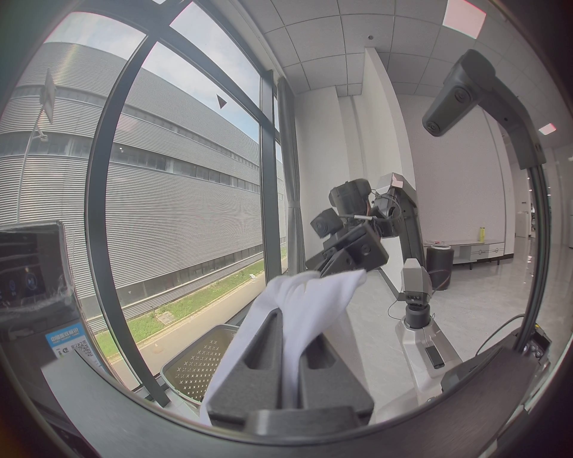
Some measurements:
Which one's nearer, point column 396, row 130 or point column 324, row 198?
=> Point column 396, row 130 is nearer the lens.
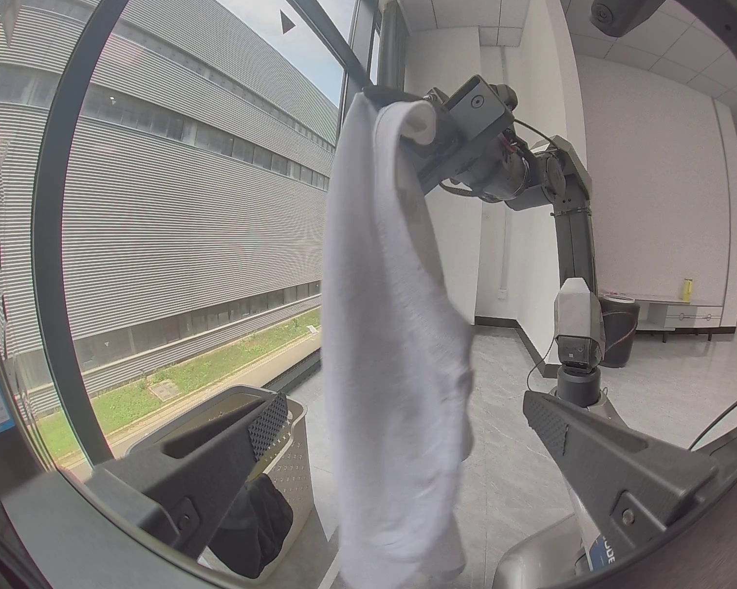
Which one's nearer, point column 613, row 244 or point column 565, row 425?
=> Point column 565, row 425 is nearer the lens.
